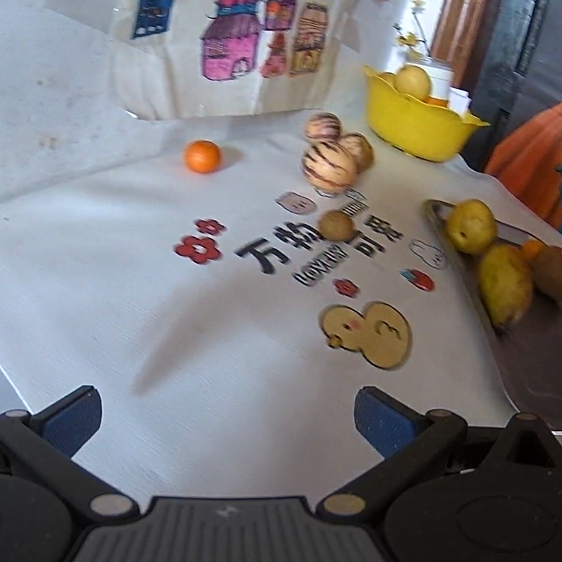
[request] If this picture were rotated 90 degrees clockwise, which of the kiwi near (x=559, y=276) or the small orange fruit near (x=201, y=155) would be further left?
[reply] The kiwi.
[request] If the small orange fruit near (x=201, y=155) is to end up where the kiwi is now, must it go left or right in the camera view?
[reply] Right.
[request] Treating the image as a 2D array with row 0 at the bottom, is the kiwi in a lower-numbered row than the small orange fruit near (x=201, y=155)?
[reply] Yes.
